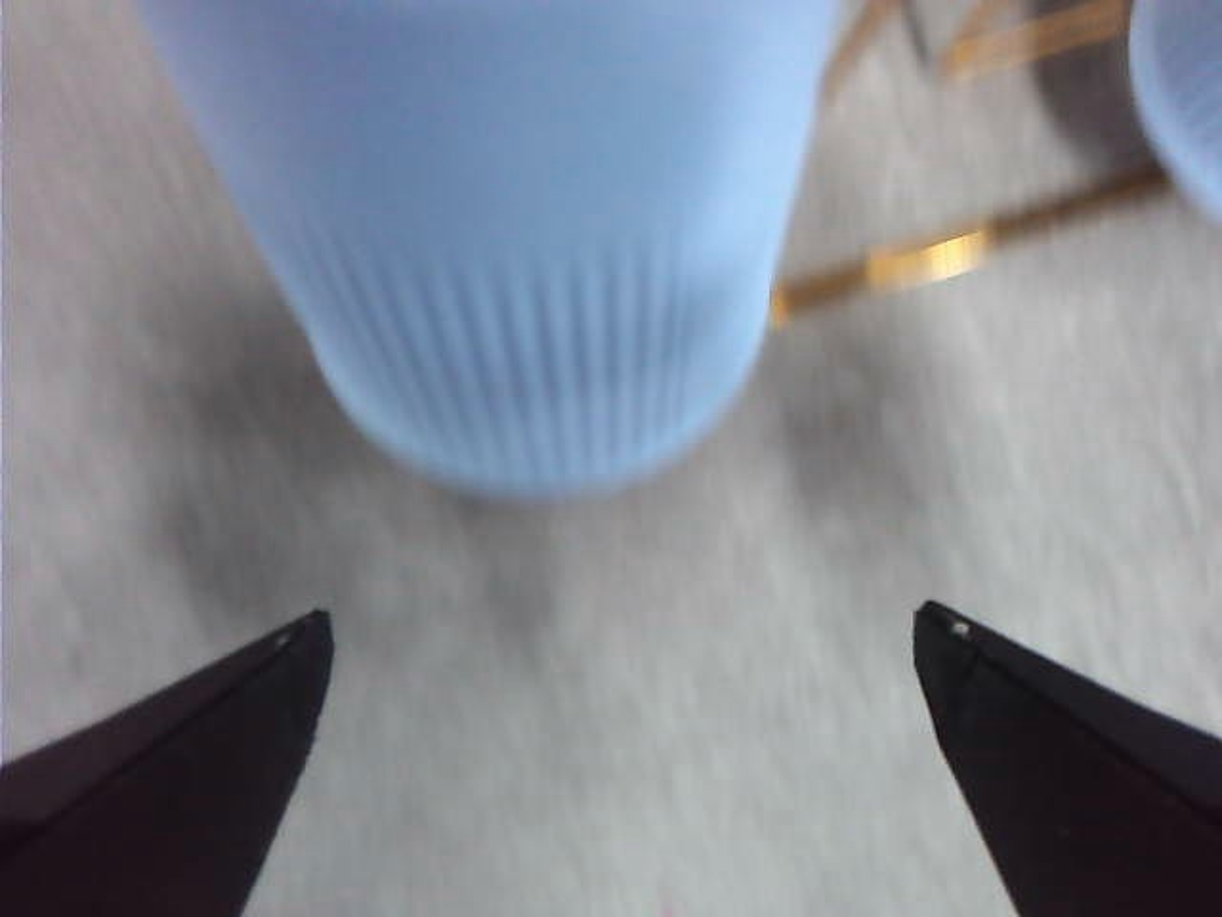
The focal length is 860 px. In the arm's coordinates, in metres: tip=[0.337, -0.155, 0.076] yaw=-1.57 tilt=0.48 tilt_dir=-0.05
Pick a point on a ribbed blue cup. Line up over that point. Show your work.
Ribbed blue cup: pixel (514, 230)
Spot straight below the gripper: (619, 611)
Error right in the image ≈ -0.012 m
Error up in the image ≈ 0.046 m
Image right, in the arm's axes = (cos(yaw), sin(yaw)) = (cos(-1.57), sin(-1.57)) = (0.001, -1.000)
Image up, in the arm's axes = (-sin(yaw), cos(yaw)) = (1.000, 0.001)
Move = error right × image right + error up × image up = -0.012 × (0.001, -1.000) + 0.046 × (1.000, 0.001) = (0.046, 0.012) m
Target = tip + move = (0.337, -0.155) + (0.046, 0.012) = (0.383, -0.143) m
Length of the move = √(0.046² + 0.012²) = 0.048 m
Lined up already (within 0.02 m)? 0.048 ≥ 0.02, so no
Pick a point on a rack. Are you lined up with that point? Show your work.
Rack: pixel (927, 260)
Spot straight below the gripper: (619, 611)
Error right in the image ≈ 0.074 m
Error up in the image ≈ 0.081 m
Image right, in the arm's axes = (cos(yaw), sin(yaw)) = (cos(-1.57), sin(-1.57)) = (0.001, -1.000)
Image up, in the arm's axes = (-sin(yaw), cos(yaw)) = (1.000, 0.001)
Move = error right × image right + error up × image up = 0.074 × (0.001, -1.000) + 0.081 × (1.000, 0.001) = (0.081, -0.074) m
Target = tip + move = (0.337, -0.155) + (0.081, -0.074) = (0.418, -0.229) m
Length of the move = √(0.081² + (-0.074)²) = 0.110 m
Lined up (within 0.02 m)? 0.110 ≥ 0.02, so no
